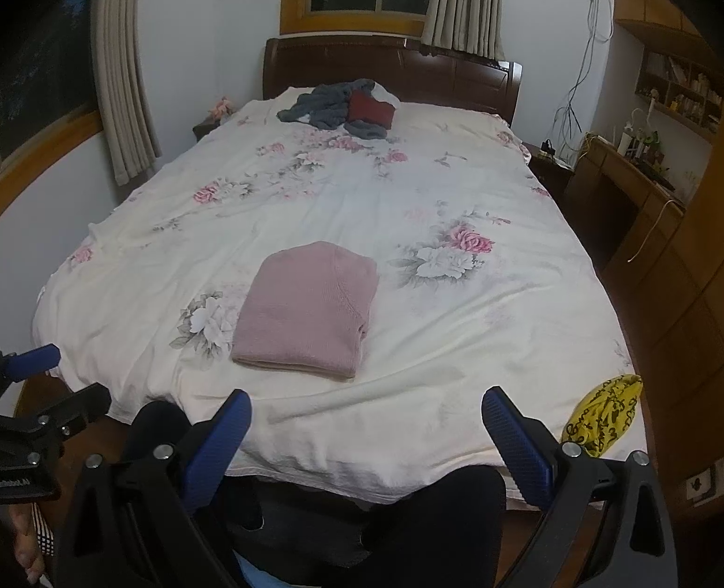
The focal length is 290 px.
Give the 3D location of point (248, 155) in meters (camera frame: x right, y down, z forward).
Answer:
(-0.465, -0.575, 1.019)

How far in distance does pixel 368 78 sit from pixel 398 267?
1.680m

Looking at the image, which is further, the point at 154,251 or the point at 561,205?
the point at 561,205

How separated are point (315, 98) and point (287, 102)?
21.3cm

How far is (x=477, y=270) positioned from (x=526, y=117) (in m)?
1.847

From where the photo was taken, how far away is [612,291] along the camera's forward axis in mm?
1326

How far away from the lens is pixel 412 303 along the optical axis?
0.543m

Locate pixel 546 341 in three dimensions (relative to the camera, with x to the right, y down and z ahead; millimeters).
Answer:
(369, 92, 483)

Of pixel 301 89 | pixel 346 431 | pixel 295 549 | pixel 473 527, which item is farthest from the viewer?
pixel 301 89

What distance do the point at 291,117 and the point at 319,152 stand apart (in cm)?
49.7

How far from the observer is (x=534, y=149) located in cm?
160.6

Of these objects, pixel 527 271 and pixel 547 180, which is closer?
pixel 527 271

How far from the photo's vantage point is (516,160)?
121.3 centimetres

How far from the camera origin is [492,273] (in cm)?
60.9

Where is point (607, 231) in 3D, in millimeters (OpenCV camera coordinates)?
(1703, -468, 1413)

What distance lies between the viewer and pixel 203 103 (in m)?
1.556

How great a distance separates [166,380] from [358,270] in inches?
16.33

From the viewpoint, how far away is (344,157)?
3.390ft

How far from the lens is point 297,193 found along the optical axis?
0.848 meters

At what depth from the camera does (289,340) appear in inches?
17.53

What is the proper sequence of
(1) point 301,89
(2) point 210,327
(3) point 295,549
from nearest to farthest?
(2) point 210,327, (3) point 295,549, (1) point 301,89

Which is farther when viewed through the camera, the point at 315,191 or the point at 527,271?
the point at 315,191

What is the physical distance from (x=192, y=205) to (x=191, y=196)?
68 mm
